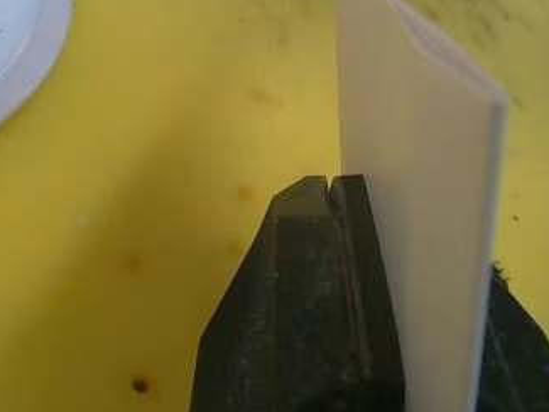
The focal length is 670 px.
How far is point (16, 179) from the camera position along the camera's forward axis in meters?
0.128

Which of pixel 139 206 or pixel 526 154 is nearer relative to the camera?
pixel 139 206

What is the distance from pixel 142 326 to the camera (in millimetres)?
124

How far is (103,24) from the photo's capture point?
16.1cm

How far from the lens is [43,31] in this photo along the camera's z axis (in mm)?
138

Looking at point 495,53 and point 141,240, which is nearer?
point 141,240

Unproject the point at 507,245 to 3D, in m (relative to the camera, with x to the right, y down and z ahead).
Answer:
(0.066, 0.011, 0.187)

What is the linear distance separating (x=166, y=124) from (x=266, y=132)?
0.088 feet

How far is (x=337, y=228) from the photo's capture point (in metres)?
0.075

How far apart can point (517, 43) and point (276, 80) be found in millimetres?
130

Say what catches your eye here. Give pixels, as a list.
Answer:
- stiff matchbox (421,149)

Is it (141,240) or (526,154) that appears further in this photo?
(526,154)

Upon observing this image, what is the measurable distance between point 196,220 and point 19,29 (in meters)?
0.054

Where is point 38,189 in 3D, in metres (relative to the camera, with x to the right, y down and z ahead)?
(-0.045, -0.003, 0.129)

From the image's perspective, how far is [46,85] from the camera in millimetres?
144

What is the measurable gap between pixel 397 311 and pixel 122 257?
76 mm

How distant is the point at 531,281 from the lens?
183 millimetres

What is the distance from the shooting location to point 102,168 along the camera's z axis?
0.138 metres
